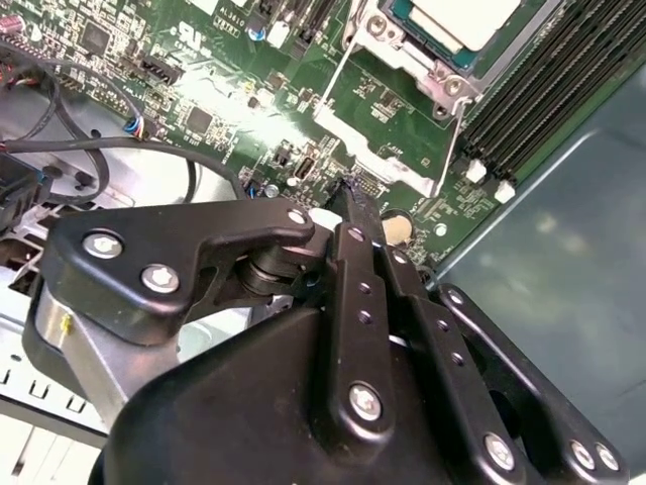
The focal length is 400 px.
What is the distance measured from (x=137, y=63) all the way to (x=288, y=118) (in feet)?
0.256

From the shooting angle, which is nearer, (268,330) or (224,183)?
(268,330)

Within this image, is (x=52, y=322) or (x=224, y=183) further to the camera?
(x=224, y=183)

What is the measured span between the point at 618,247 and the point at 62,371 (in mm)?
185

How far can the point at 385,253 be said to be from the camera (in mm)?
136

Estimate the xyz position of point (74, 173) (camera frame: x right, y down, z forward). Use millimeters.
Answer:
(-153, -41, 244)

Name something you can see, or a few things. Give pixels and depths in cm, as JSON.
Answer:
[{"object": "cpu", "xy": [465, 15], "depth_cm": 17.2}]

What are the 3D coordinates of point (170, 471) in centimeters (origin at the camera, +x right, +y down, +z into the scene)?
(-1.9, 2.9, 4.9)

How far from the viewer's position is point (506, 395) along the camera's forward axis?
10.5cm

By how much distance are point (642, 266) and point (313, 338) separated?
0.429 feet

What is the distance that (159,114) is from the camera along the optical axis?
0.208 meters

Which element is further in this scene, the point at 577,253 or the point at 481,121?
the point at 481,121

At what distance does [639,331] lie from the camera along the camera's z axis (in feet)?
0.432

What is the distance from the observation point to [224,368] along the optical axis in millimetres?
67

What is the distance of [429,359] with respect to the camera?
87mm

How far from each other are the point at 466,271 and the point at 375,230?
104 millimetres

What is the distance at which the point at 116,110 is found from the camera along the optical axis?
208mm

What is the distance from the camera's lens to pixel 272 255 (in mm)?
112
